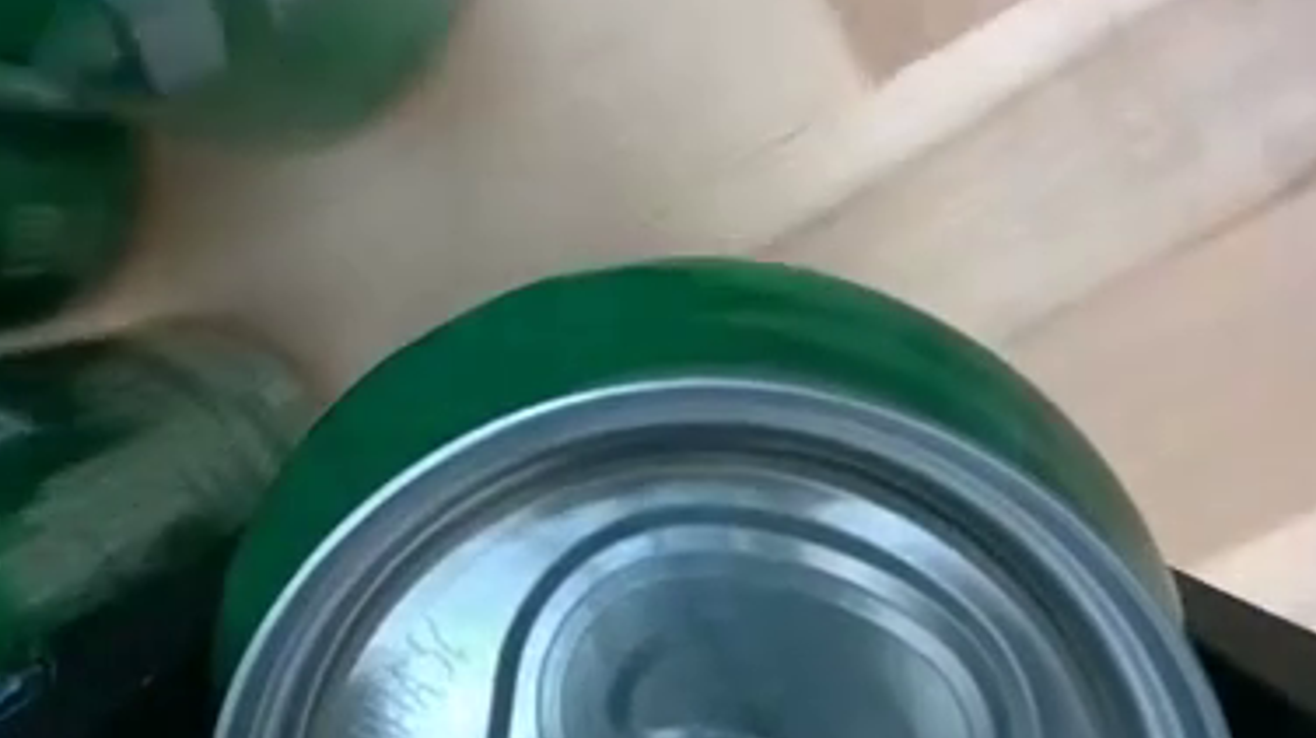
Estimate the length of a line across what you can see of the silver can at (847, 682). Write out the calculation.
Actual size ~ 5.8 cm
Opposite edges: (236, 682), (1205, 682)
Apparent size = 1205 - 236 = 969 px
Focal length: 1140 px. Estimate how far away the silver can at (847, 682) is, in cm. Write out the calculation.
Distance from the camera = focal length * actual size / apparent size = 1140 * 5.8 / 969 = 6.8 cm
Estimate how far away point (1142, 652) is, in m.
0.07
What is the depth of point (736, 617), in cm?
7.0
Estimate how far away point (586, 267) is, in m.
0.19
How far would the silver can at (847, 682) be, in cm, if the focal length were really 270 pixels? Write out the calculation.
Distance from the camera = focal length * actual size / apparent size = 270 * 5.8 / 969 = 1.6 cm
